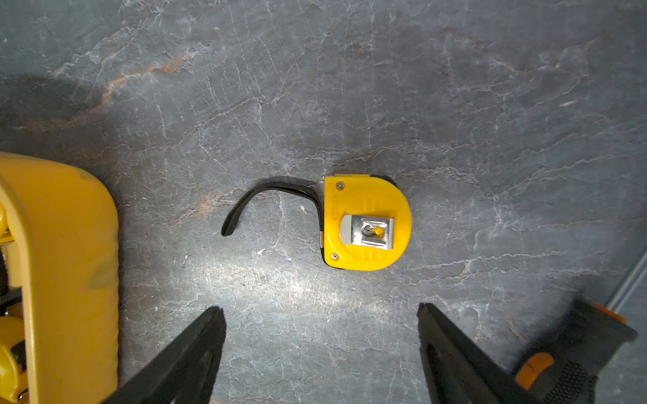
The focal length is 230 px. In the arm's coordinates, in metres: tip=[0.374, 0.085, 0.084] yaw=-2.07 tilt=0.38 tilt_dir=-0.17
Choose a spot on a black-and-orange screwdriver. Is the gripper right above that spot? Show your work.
Black-and-orange screwdriver: pixel (558, 373)
Spot straight below the gripper: (333, 257)
Error right in the image ~ 0.138 m
Error up in the image ~ -0.053 m
Image right, in the arm's axes = (cos(yaw), sin(yaw)) = (cos(-2.07), sin(-2.07)) = (-0.479, -0.878)
Image up, in the arm's axes = (-sin(yaw), cos(yaw)) = (0.878, -0.479)
Move = error right * image right + error up * image up = 0.138 * (-0.479, -0.878) + (-0.053) * (0.878, -0.479) = (-0.113, -0.096) m
Goal = tip + move = (0.374, 0.085) + (-0.113, -0.096) = (0.261, -0.011) m
Distance to move = sqrt((-0.113)**2 + (-0.096)**2) = 0.148 m
Lined up (within 0.02 m)? 0.148 >= 0.02, so no
